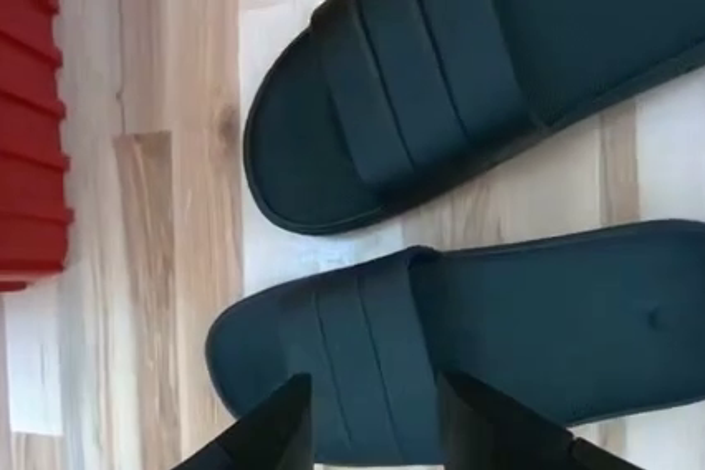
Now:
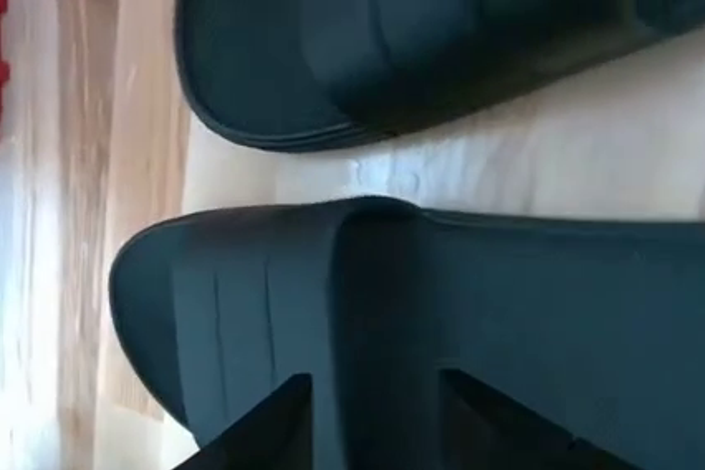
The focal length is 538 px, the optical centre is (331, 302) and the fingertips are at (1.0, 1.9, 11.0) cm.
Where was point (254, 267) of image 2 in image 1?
[348, 306]
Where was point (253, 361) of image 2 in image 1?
[364, 378]
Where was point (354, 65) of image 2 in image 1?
[389, 170]
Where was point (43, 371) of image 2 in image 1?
[125, 452]
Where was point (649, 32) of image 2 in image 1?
[549, 130]
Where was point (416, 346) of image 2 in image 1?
[456, 342]
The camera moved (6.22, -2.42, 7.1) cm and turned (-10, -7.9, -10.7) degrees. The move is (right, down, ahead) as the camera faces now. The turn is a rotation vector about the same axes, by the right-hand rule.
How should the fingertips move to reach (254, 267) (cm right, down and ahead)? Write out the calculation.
Match in image 1: (348, 306)
Lens distortion: small
With the camera's turn undone = (348, 306) rotated by (10, 7.9, 10.7) degrees = (431, 221)
Disparity in x = 431 − 254 = 177 px
Pixels from centre = 431 − 331 = 100 px
Depth = (focal length × move right − pixels from centre × move ahead) ÷ disparity = (538 × 6.22 − 100 × 7.1) ÷ 177 = (3346.36 − 710) ÷ 177 = 2636.36 ÷ 177 = 14.9 cm
Right of the camera = (x − centre x) × depth ÷ focal length = (254 − 331) × 14.9 ÷ 538 = -2.1 cm
Down from the camera = (y − centre y) × depth ÷ focal length = (267 − 302) × 14.9 ÷ 538 = -1.0 cm
Offset = (right, down, depth) − fingertips = (-2.1, -1.0, 14.9) − (1.0, 1.9, 11.0) = (-3.1, -2.9, 3.9) cm
Between the fingers? no
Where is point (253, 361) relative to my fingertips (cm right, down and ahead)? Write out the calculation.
Match in image 1: (364, 378)
Lens distortion: small
With the camera's turn undone = (364, 378) rotated by (10, 7.9, 10.7) degrees = (432, 296)
Disparity in x = 432 − 253 = 179 px
Pixels from centre = 432 − 331 = 101 px
Depth = (focal length × move right − pixels from centre × move ahead) ÷ disparity = (538 × 6.22 − 101 × 7.1) ÷ 179 = (3346.36 − 717.1) ÷ 179 = 2629.26 ÷ 179 = 14.7 cm
Right of the camera = (x − centre x) × depth ÷ focal length = (253 − 331) × 14.7 ÷ 538 = -2.1 cm
Down from the camera = (y − centre y) × depth ÷ focal length = (361 − 302) × 14.7 ÷ 538 = 1.6 cm
Offset = (right, down, depth) − fingertips = (-2.1, 1.6, 14.7) − (1.0, 1.9, 11.0) = (-3.1, -0.3, 3.7) cm
Between the fingers? no
